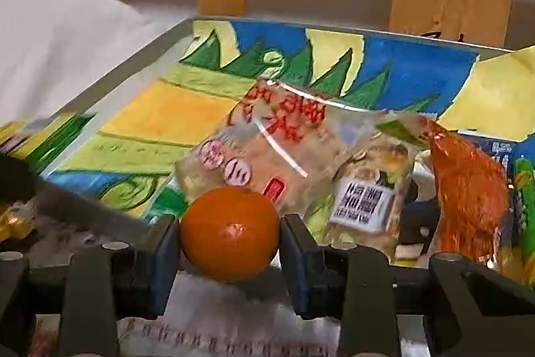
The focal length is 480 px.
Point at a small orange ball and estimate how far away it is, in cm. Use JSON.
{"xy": [229, 229], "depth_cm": 13.5}
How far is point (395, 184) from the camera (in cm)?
24.2
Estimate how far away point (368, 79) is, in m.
0.388
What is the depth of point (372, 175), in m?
0.250
